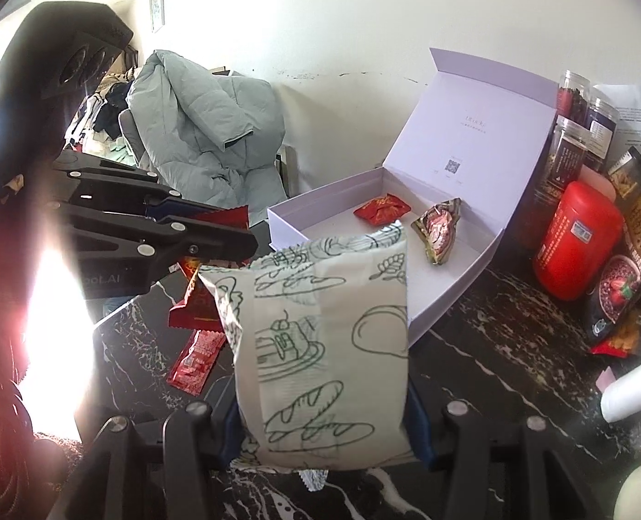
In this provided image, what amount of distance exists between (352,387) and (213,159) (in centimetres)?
83.6

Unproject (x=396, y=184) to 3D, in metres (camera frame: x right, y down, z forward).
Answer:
(0.124, -0.126, 0.442)

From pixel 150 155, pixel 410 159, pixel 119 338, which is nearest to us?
pixel 119 338

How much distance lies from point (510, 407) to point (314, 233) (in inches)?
12.92

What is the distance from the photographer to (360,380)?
7.5 centimetres

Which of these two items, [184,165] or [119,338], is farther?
[184,165]

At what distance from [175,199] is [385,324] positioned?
12.4 centimetres

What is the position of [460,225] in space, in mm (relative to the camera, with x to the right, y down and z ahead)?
(204, -54, 376)

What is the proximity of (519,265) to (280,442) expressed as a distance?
423mm

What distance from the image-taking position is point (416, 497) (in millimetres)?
153

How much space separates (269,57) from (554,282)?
3.310 feet

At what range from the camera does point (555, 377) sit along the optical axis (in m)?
0.214

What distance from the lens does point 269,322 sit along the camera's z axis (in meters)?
0.082

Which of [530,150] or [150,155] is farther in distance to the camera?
[150,155]

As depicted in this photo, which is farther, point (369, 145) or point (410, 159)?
point (369, 145)

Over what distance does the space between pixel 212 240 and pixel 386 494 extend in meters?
0.219

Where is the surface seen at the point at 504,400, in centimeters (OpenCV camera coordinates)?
(18.0, 13.5, 20.8)

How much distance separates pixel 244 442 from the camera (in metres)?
0.073

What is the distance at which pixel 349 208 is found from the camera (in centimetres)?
44.3

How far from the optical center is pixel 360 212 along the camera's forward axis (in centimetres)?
42.5

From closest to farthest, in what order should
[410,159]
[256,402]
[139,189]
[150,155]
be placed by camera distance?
[256,402], [139,189], [410,159], [150,155]

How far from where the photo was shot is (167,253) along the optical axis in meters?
0.106

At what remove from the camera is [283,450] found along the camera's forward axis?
0.224ft
